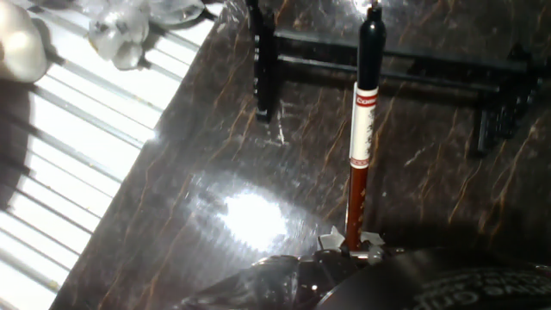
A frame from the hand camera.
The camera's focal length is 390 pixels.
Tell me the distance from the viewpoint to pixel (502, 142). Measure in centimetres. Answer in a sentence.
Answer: That's 43.6 cm.
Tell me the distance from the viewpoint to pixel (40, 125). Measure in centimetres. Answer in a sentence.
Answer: That's 47.2 cm.
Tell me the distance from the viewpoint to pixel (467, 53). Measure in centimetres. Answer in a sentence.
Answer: That's 45.4 cm.
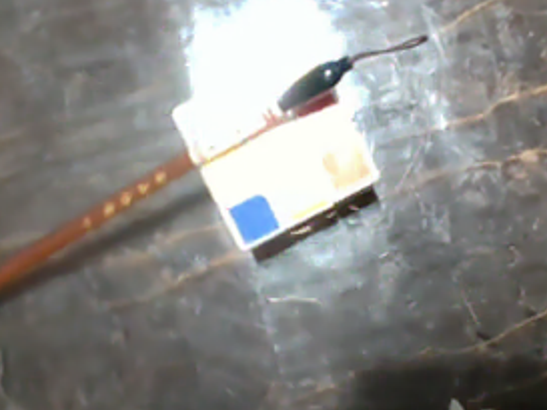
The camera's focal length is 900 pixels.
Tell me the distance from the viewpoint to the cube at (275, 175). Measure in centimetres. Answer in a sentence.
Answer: That's 31.5 cm.
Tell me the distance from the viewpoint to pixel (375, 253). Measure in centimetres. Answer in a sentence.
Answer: That's 36.8 cm.
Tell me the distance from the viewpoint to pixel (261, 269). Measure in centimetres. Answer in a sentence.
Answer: That's 37.0 cm.
